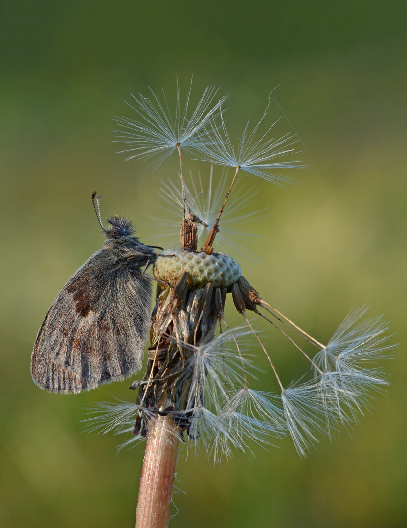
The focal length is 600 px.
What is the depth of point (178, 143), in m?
0.057
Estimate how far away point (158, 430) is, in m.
0.048
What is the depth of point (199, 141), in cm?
5.8
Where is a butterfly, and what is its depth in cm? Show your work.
Pixel: (98, 316)
Endpoints: (63, 391), (132, 227)
Size in pixels = sqrt((132 - 63)^2 + (391 - 227)^2) = 178 px
Actual size: about 1.7 cm
Depth = focal length * actual size / size in pixels = 600 * 1.7 / 178 = 5.7 cm
